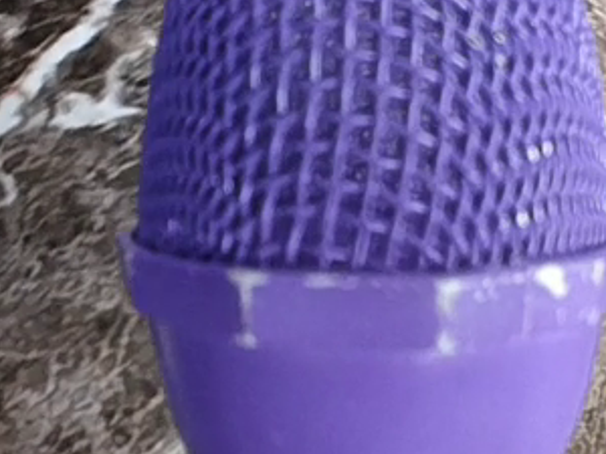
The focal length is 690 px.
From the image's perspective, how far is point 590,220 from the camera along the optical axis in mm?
55

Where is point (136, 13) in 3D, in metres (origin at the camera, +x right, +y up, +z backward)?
(-0.043, 0.054, -0.168)

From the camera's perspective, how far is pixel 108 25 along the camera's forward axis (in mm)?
164

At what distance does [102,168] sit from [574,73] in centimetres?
12.3

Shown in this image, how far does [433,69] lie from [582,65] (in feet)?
0.059

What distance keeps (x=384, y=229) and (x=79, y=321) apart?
0.116 m

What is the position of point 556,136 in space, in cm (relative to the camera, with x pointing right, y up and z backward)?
(2.1, 0.8, -5.4)

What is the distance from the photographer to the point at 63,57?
0.158m

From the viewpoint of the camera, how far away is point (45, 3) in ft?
0.518

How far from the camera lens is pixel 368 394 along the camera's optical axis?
49 mm

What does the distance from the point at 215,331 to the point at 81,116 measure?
0.121 meters

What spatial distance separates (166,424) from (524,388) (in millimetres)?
118

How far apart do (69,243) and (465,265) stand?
12.1cm

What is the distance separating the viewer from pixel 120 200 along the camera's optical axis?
158 millimetres

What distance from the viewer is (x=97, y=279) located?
0.153 metres

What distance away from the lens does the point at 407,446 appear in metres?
0.050

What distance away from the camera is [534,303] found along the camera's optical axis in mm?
48

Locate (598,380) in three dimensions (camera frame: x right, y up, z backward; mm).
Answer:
(99, -51, -214)
